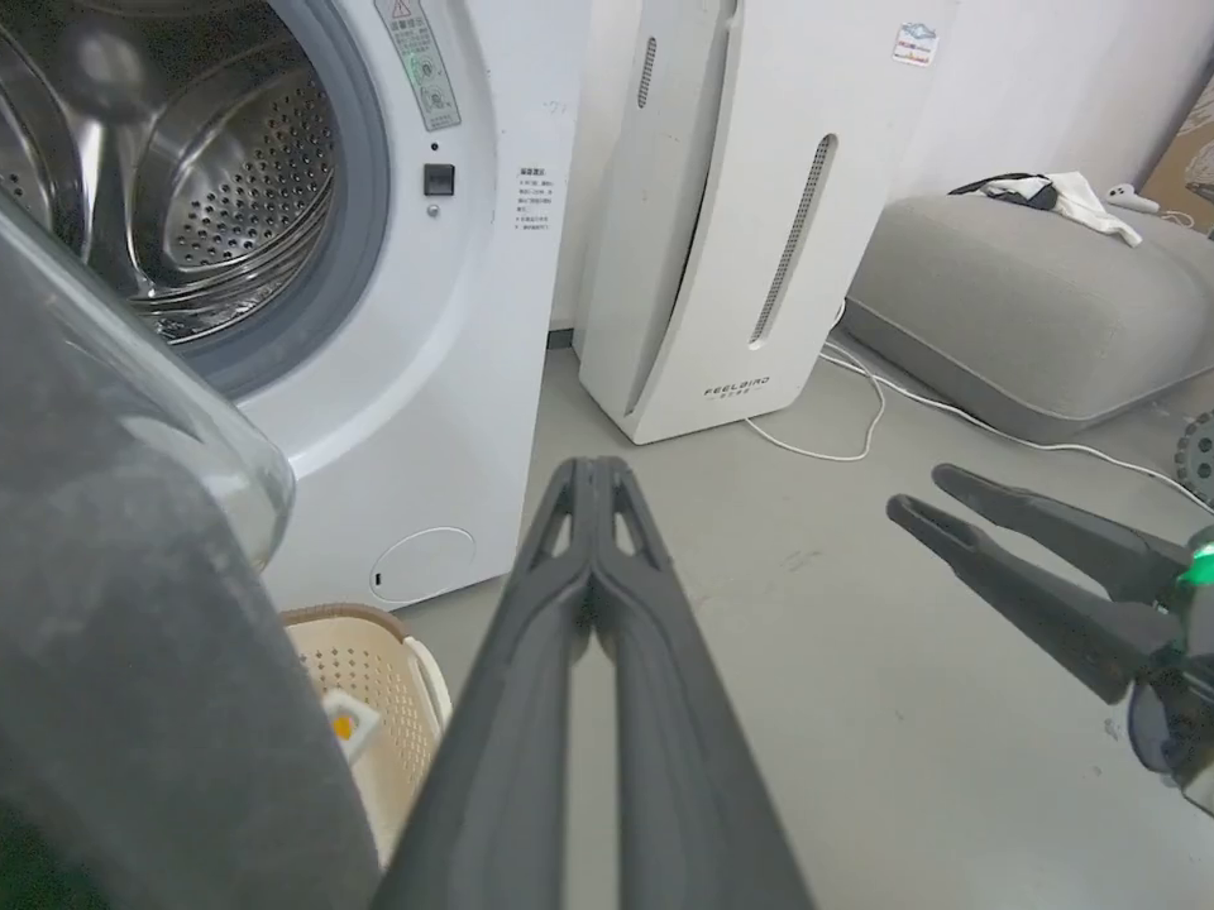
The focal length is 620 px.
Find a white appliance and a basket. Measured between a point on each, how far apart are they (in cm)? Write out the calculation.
White appliance: pixel (778, 86), depth ≈ 69.7 cm
Basket: pixel (362, 655), depth ≈ 53.0 cm
Difference across the image ≈ 71.6 cm
Depth difference = 69.7 - 53.0 = 16.7 cm
Straight-line distance = √(difference across the image² + depth difference²) = √(71.6² + 16.7²) = 73.5 cm
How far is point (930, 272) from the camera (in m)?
1.31
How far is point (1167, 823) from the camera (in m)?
0.66
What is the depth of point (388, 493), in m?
0.57
